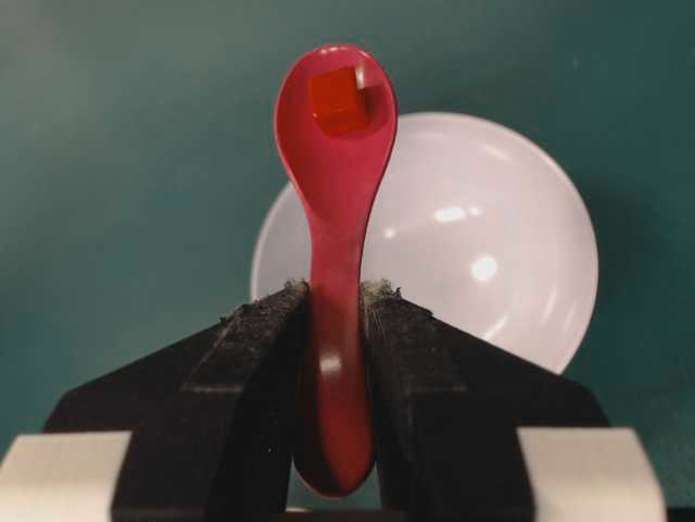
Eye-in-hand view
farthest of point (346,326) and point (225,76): point (225,76)
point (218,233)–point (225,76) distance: 0.117 m
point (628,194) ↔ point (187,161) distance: 0.265 m
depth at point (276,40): 0.475 m
